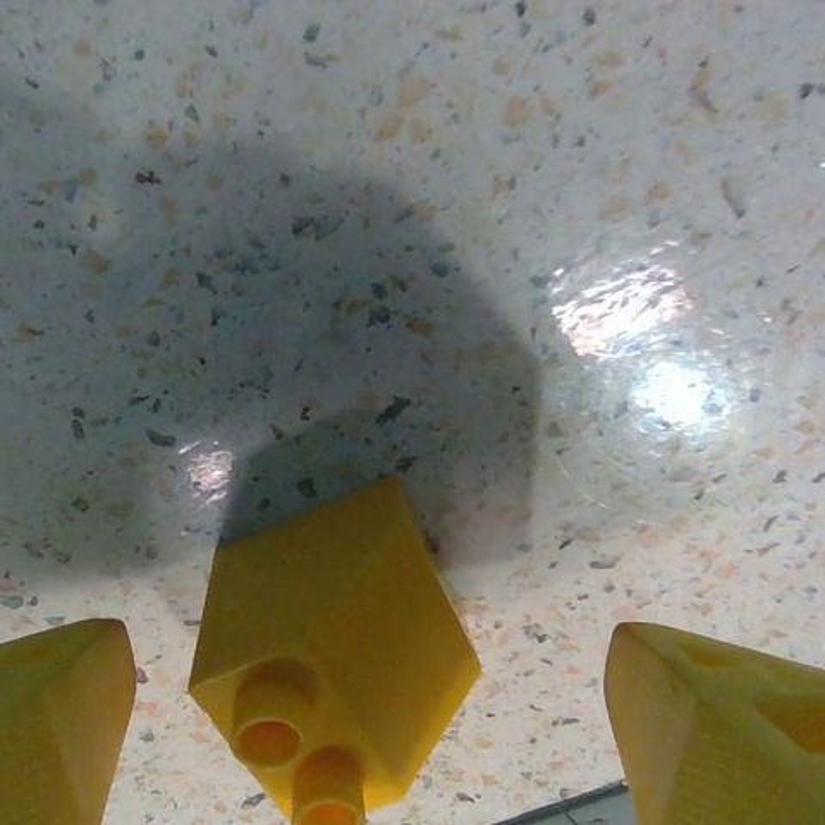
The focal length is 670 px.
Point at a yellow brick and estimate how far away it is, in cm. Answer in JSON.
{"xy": [342, 638], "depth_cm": 8.3}
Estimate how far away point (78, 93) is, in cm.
7.8
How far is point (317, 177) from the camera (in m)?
0.084
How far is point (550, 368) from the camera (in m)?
0.097
